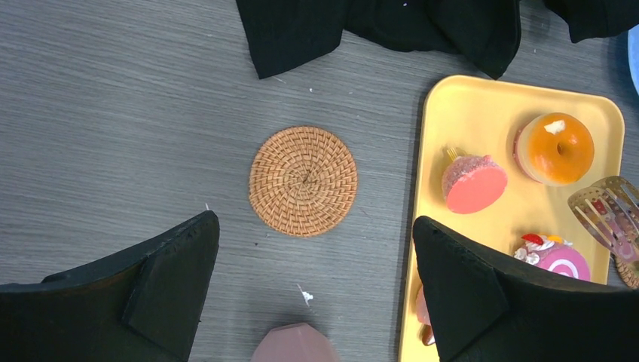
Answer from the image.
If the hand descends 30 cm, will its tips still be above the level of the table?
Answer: no
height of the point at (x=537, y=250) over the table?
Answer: 2.8 cm
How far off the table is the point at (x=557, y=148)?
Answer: 3.0 cm
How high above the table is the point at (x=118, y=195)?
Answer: 0.0 cm
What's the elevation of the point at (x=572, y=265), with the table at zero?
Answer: 3.6 cm
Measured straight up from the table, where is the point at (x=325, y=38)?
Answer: 2.1 cm
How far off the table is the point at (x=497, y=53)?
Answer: 2.9 cm
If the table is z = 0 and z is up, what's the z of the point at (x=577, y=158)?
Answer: 3.6 cm
